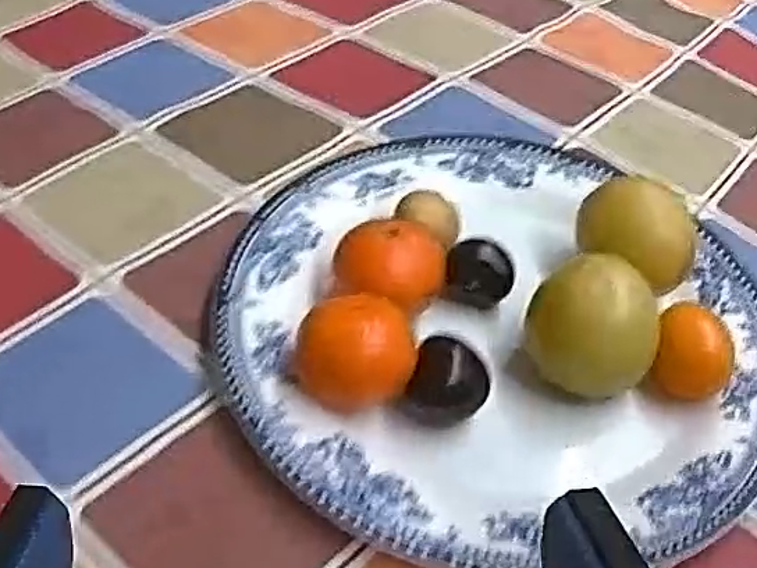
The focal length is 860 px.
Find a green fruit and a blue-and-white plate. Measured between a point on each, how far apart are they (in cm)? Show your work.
Green fruit: at (590, 319), depth ~ 27.1 cm
Blue-and-white plate: at (458, 501), depth ~ 25.3 cm
Difference across the image ~ 7.2 cm
Depth difference = 27.1 - 25.3 = 1.8 cm
Total distance = sqrt(difference across the image**2 + depth difference**2) = sqrt(7.2**2 + 1.8**2) = 7.4 cm
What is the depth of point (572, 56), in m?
0.48
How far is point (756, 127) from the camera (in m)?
0.44
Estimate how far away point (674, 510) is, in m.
0.25
